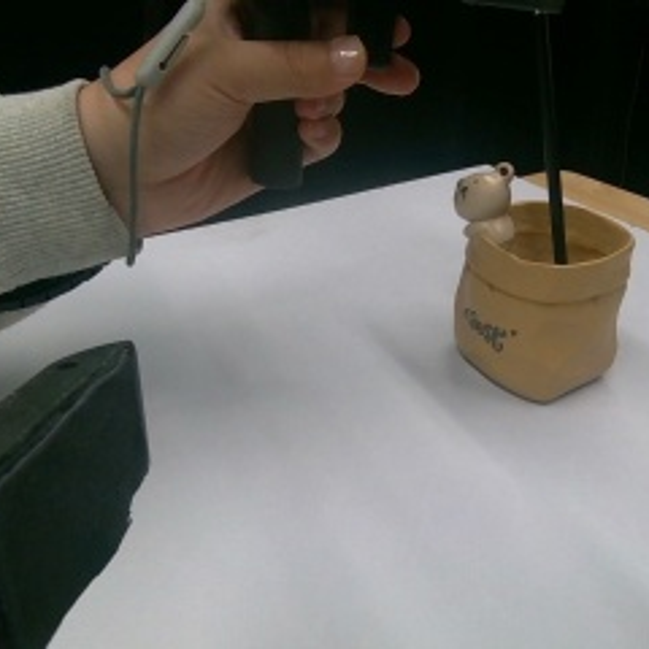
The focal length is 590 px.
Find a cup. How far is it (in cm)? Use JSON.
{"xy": [539, 317], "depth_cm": 26.6}
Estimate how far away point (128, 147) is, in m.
0.234
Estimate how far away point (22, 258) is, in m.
0.246
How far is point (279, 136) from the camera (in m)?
0.258
